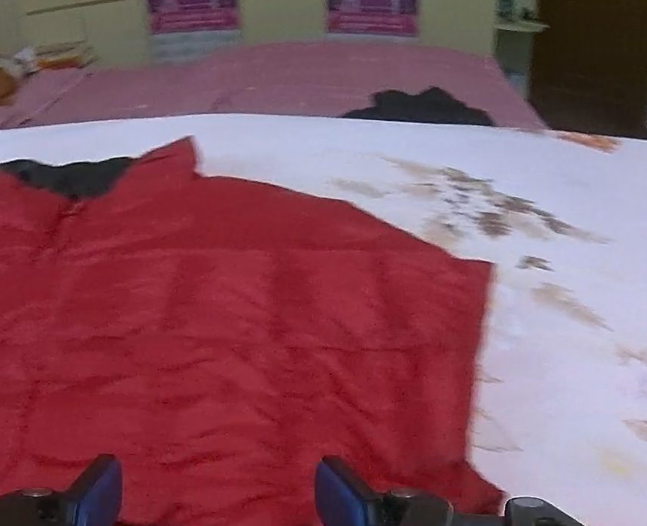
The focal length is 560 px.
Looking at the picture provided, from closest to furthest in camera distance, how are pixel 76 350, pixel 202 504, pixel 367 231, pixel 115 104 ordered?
pixel 202 504
pixel 76 350
pixel 367 231
pixel 115 104

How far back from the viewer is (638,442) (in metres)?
0.233

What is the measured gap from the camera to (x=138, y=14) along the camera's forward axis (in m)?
2.227

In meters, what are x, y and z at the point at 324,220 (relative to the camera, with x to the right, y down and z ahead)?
(0.001, -0.027, 0.357)

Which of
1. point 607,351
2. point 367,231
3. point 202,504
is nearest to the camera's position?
point 202,504

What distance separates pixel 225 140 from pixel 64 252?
212 millimetres

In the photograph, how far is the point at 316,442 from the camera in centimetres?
21.3

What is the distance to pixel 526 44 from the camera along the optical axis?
107.64 inches

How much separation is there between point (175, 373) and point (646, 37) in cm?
344.9

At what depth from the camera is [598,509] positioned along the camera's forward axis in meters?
0.204

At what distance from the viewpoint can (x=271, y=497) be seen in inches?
7.54

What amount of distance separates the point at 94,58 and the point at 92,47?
52mm

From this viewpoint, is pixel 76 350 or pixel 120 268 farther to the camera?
pixel 120 268

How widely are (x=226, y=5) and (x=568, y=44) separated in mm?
1836

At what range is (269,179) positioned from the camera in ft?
1.413

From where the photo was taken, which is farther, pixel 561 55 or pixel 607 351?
pixel 561 55

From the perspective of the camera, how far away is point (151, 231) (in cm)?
33.3

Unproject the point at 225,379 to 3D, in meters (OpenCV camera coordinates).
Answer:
(-0.041, 0.050, 0.233)

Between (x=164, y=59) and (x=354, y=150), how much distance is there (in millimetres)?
2159

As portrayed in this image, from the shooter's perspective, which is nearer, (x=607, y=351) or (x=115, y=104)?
(x=607, y=351)

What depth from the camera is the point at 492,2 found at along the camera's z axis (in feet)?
7.231

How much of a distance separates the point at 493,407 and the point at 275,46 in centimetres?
182.3

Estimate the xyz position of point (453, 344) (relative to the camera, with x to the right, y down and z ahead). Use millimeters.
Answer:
(61, 36, 253)
